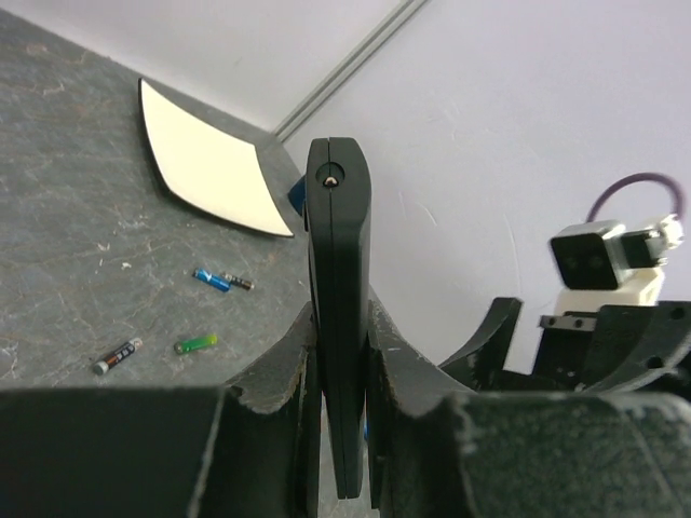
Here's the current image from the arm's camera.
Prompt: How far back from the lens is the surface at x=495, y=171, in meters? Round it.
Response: Looks like 0.77 meters.

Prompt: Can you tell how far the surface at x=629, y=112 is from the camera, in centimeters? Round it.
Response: Close to 68 centimeters.

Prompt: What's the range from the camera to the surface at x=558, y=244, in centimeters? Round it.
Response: Approximately 29 centimeters.

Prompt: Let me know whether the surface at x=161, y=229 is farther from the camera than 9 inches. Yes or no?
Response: yes

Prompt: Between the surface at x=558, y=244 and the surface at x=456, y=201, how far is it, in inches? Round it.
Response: ~21 inches

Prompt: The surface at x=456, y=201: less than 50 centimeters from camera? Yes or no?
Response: no

